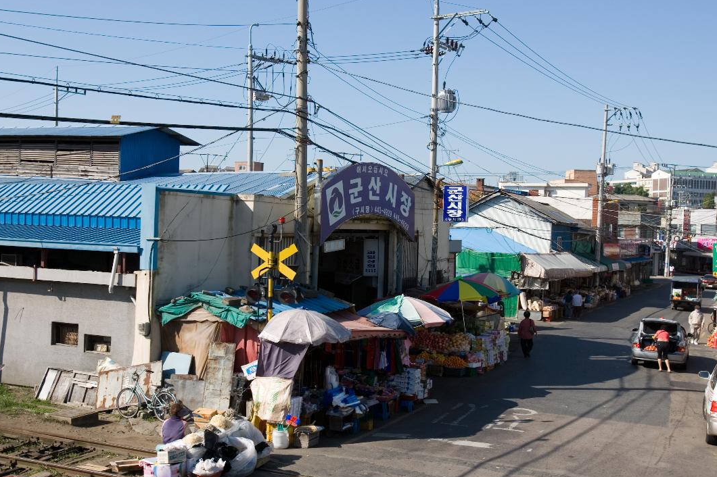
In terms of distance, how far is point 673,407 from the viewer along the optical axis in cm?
1811

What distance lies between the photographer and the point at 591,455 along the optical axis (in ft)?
44.0

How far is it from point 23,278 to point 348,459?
31.5ft

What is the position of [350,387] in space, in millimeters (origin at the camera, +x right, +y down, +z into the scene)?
(-175, 3425, 16263)

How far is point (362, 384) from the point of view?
1712 cm

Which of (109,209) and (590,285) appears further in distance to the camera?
(590,285)

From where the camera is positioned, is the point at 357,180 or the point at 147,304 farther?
the point at 357,180

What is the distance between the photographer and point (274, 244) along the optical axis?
17774mm

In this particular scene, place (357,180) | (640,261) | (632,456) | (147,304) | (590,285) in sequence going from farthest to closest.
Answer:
(640,261)
(590,285)
(357,180)
(147,304)
(632,456)

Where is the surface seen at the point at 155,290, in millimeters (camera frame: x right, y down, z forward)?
(-4569, 1177, 16045)

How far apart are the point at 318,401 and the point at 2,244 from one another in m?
8.76

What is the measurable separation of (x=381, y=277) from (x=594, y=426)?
9957 mm

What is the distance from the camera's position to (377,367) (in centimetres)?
1807

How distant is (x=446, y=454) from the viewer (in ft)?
43.8

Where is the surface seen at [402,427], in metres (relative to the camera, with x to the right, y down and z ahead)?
(0.98, 4.18, 15.63)

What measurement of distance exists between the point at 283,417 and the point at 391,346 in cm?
523

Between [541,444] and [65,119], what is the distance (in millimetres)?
10617

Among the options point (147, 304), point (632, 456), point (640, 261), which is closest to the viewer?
point (632, 456)

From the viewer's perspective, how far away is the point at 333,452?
13.5 m

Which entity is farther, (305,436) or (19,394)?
(19,394)

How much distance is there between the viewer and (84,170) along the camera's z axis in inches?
979

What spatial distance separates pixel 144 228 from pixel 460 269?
2791 cm

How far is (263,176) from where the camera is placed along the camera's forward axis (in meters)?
23.2
